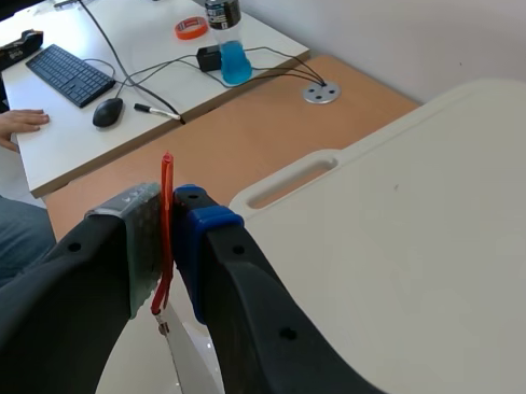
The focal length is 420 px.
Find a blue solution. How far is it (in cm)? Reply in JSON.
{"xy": [236, 64], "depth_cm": 93.6}
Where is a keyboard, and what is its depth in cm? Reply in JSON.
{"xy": [78, 80], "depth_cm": 111.1}
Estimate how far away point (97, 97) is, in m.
1.048
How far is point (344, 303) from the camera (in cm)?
34.0
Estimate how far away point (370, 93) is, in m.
0.835
